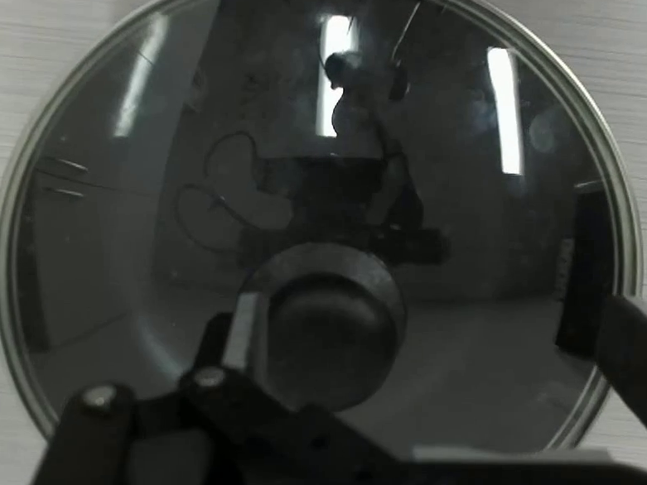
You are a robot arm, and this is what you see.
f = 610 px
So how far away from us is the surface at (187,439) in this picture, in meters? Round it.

Estimated at 0.11 meters.

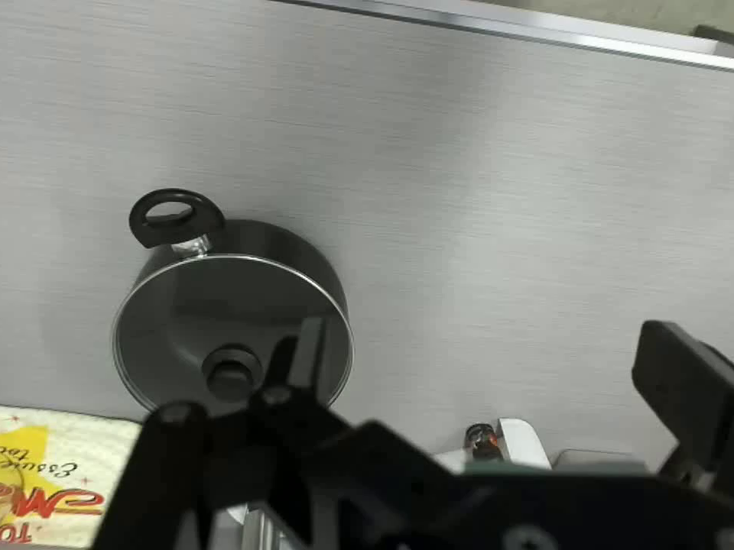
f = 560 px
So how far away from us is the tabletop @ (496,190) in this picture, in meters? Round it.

Estimated at 0.63 meters.

